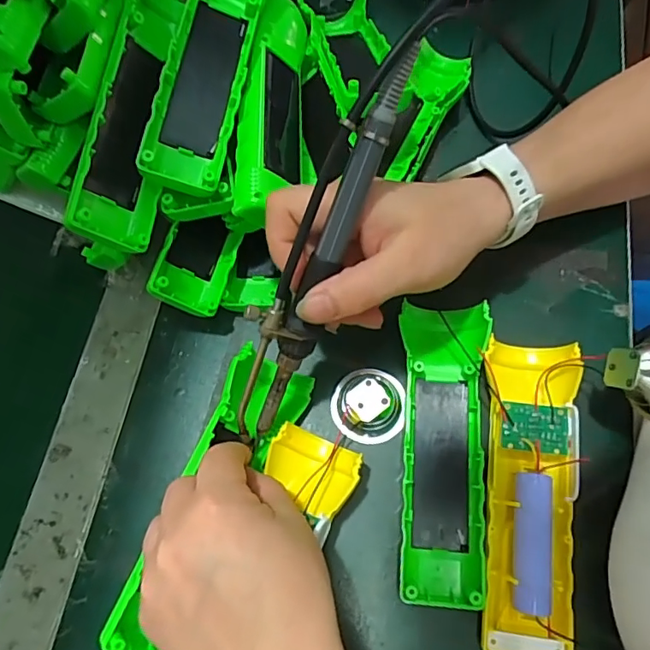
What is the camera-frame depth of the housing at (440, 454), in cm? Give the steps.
Opposite edges: (448, 310), (448, 609)
Physical size parallel to the image plane ~ 16.8 cm
Size in pixels = 609 - 310 = 299 px
Focal length ~ 510 px
Depth = focal length * physical size / size in pixels = 510 * 16.8 / 299 = 28.7 cm
